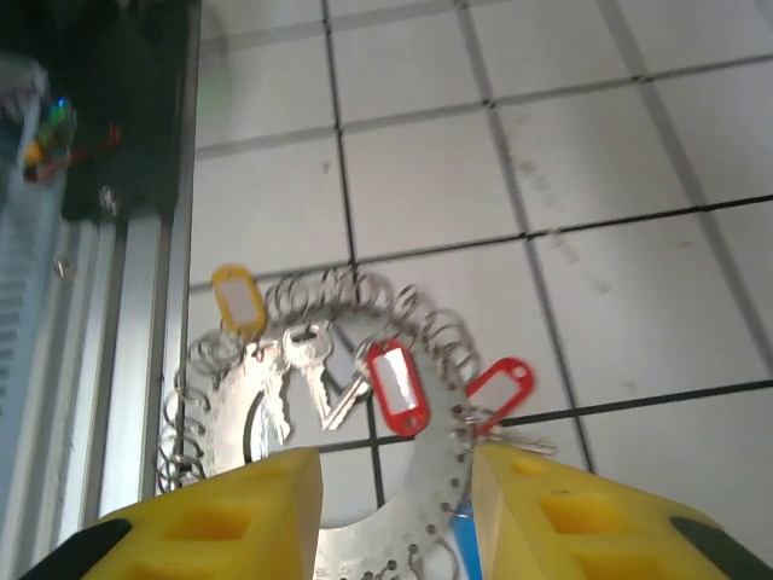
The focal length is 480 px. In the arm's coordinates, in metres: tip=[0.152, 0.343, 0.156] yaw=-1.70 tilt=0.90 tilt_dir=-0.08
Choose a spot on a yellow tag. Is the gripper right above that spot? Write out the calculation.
Yellow tag: pixel (237, 295)
Where the gripper would land: (414, 497)
Gap right in the picture ≈ -0.097 m
Gap up in the picture ≈ 0.108 m
Picture right, in the arm's axes = (cos(yaw), sin(yaw)) = (cos(-1.70), sin(-1.70)) = (-0.129, -0.992)
Picture up, in the arm's axes = (-sin(yaw), cos(yaw)) = (0.992, -0.129)
Move = gap right × picture right + gap up × picture up = -0.097 × (-0.129, -0.992) + 0.108 × (0.992, -0.129) = (0.120, 0.082) m
New position = tip + move = (0.152, 0.343) + (0.120, 0.082) = (0.272, 0.425) m
Distance to move = √(0.120² + 0.082²) = 0.145 m
Lined up (within 0.02 m)? 0.145 ≥ 0.02, so no
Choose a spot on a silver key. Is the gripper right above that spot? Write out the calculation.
Silver key: pixel (307, 343)
Where the gripper would land: (414, 497)
Gap right in the picture ≈ -0.055 m
Gap up in the picture ≈ 0.079 m
Picture right, in the arm's axes = (cos(yaw), sin(yaw)) = (cos(-1.70), sin(-1.70)) = (-0.129, -0.992)
Picture up, in the arm's axes = (-sin(yaw), cos(yaw)) = (0.992, -0.129)
Move = gap right × picture right + gap up × picture up = -0.055 × (-0.129, -0.992) + 0.079 × (0.992, -0.129) = (0.085, 0.044) m
New position = tip + move = (0.152, 0.343) + (0.085, 0.044) = (0.237, 0.387) m
Distance to move = √(0.085² + 0.044²) = 0.096 m
Lined up (within 0.02 m)? 0.096 ≥ 0.02, so no
